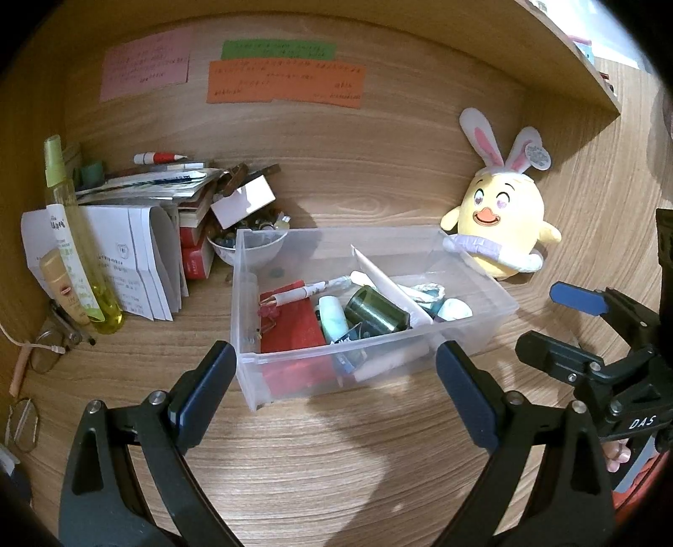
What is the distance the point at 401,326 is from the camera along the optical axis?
0.738 ft

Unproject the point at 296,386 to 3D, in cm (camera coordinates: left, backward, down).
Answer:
(2.9, -17.7, 8.4)

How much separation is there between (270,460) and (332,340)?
0.115m

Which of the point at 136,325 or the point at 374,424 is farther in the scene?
the point at 136,325

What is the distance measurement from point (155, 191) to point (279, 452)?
0.248m

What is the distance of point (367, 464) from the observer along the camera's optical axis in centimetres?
15.5

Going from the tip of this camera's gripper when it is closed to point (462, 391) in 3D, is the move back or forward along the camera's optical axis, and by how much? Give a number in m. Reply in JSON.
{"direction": "back", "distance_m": 0.049}

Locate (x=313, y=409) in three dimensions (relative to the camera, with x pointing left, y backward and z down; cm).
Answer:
(1.8, -19.2, 11.3)

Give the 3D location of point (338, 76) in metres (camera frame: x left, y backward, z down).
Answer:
(-0.003, -0.272, -0.259)

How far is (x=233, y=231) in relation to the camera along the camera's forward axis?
0.958 ft

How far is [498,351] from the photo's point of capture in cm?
25.5

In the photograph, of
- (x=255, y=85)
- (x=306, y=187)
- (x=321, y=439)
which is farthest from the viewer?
(x=306, y=187)

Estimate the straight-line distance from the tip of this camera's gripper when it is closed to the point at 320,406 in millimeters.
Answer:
101

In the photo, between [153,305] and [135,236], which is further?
[153,305]

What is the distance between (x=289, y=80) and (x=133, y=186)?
8.96 inches

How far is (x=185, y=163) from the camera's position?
0.834 feet

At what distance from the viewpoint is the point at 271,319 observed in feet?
0.750

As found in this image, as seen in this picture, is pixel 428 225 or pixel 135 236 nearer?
pixel 135 236

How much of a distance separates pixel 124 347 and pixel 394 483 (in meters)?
0.285

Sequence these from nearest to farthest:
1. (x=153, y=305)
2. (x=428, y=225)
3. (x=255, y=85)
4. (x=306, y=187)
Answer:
(x=153, y=305), (x=255, y=85), (x=306, y=187), (x=428, y=225)

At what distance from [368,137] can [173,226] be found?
28.2 cm

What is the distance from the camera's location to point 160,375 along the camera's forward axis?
0.186m

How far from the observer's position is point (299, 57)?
9.64 inches

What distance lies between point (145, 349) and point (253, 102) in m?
0.319

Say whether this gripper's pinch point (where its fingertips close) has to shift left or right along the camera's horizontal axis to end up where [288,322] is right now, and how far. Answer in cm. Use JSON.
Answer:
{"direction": "left", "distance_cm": 4.2}

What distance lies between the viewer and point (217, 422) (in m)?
0.167

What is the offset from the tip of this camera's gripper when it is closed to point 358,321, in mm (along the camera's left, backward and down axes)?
(-21, -106, 11)
